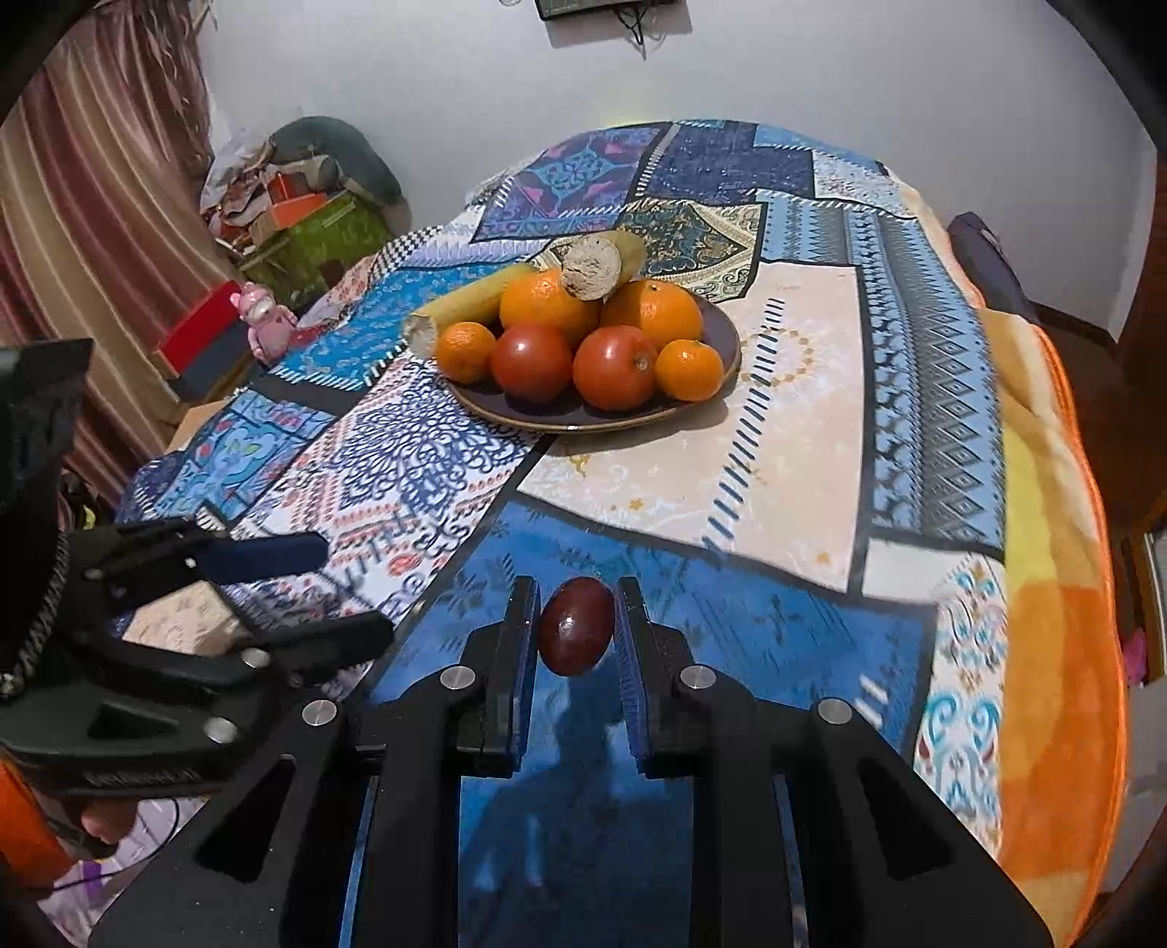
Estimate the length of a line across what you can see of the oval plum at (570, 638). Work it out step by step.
Real size ≈ 2.8 cm
Edges: (553, 673), (599, 580)
Size in pixels = √((599 − 553)² + (673 − 580)²) = 104 px
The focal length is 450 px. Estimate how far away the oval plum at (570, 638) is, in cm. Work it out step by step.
Distance = focal length × real size / size in pixels = 450 × 2.8 / 104 = 12.1 cm
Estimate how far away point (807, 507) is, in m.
0.186
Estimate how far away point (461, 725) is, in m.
0.069
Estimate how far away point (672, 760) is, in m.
0.066
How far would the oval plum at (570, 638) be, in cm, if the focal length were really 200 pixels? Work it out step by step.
Distance = focal length × real size / size in pixels = 200 × 2.8 / 104 = 5.4 cm
